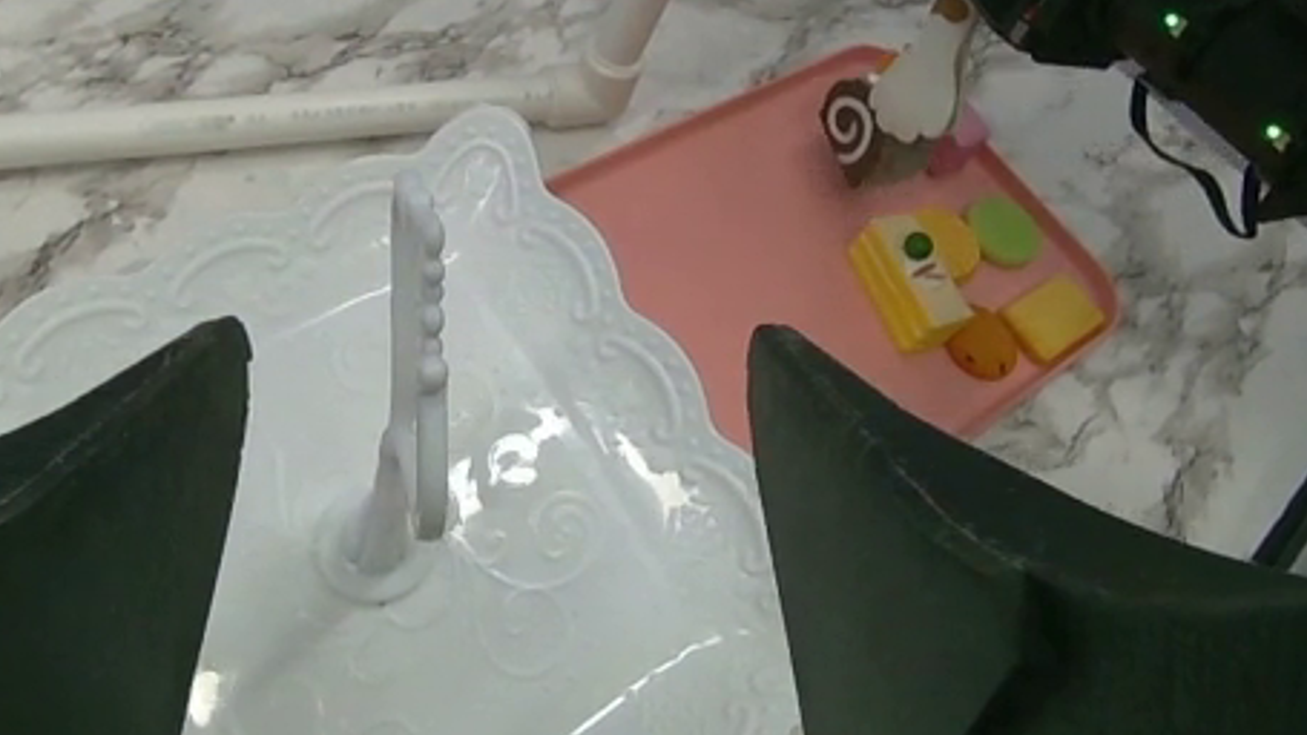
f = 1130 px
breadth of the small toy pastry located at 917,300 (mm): 41
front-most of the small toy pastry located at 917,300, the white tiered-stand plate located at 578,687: white tiered-stand plate
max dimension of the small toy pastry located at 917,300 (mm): 70
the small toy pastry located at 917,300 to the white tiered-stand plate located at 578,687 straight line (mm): 400
